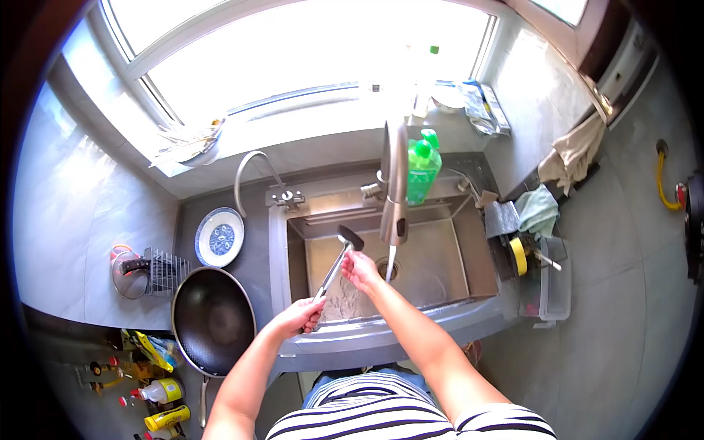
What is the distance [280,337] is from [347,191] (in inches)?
18.05

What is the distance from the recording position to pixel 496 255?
2.023 feet

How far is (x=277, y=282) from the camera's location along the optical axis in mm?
622

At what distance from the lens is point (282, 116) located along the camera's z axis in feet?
2.034

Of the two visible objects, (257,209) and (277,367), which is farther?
(257,209)

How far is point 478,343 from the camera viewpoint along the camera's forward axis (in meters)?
0.992

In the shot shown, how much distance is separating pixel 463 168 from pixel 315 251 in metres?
0.756

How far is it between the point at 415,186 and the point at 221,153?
58.2 cm

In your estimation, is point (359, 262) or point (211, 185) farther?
point (211, 185)

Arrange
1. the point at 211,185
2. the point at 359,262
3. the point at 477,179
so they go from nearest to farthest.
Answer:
the point at 359,262, the point at 211,185, the point at 477,179

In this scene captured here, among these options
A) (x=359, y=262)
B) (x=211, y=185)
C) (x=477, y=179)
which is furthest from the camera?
(x=477, y=179)

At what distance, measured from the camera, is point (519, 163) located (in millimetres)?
540

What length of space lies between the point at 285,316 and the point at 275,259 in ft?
0.860

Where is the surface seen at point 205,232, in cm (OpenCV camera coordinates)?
(-53.1, 1.5, 64.9)

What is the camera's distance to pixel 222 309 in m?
0.568

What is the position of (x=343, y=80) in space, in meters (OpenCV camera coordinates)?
(-0.050, -0.455, 0.589)

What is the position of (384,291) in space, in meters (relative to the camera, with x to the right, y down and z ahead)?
(0.051, 0.129, 0.449)

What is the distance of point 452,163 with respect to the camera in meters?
0.736

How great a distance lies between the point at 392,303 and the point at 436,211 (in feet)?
1.705

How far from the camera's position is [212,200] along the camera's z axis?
90.6cm

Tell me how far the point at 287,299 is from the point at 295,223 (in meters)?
0.334

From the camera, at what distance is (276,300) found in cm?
60.9
